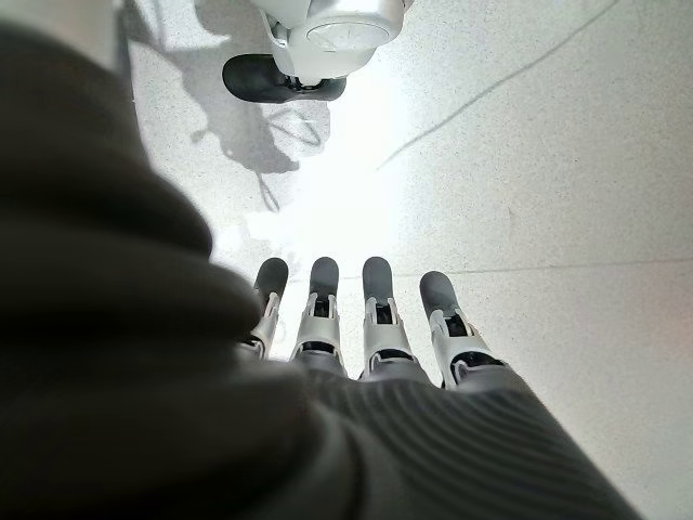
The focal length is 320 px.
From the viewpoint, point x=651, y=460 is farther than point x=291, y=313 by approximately 0.11 m.
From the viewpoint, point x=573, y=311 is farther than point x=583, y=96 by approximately 0.10 m.
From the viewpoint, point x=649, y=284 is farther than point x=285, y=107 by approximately 0.09 m.
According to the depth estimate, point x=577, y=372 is 0.64 m from the camera.
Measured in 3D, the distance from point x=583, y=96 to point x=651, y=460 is 0.81 m.
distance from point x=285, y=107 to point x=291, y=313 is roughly 0.35 m
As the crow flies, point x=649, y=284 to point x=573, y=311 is 0.15 m.
